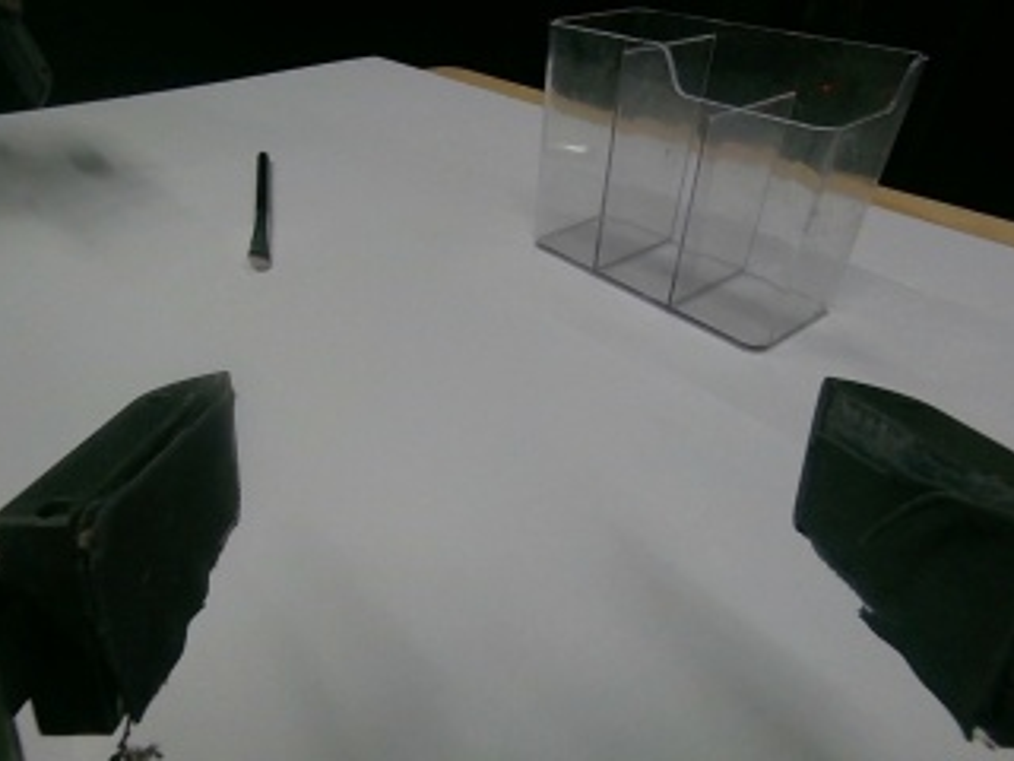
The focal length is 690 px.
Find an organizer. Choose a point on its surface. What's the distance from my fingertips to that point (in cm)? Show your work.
Where the fingertips would meet: pixel (503, 420), depth ≈ 11.2 cm
Organizer: pixel (724, 122), depth ≈ 23.9 cm
Ahead = object depth − fingertip depth = 23.9 − 11.2 = 12.7 cm
Right of the fingertips ≈ 8.7 cm
Down from the fingertips ≈ -9.6 cm
Distance = √(ahead² + right² + down²) = √(12.7² + 8.7² + (-9.6)²) = 18.1 cm
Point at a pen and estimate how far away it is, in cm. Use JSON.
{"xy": [261, 248], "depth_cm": 33.0}
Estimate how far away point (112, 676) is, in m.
0.064
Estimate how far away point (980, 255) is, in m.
0.338
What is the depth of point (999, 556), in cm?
6.3
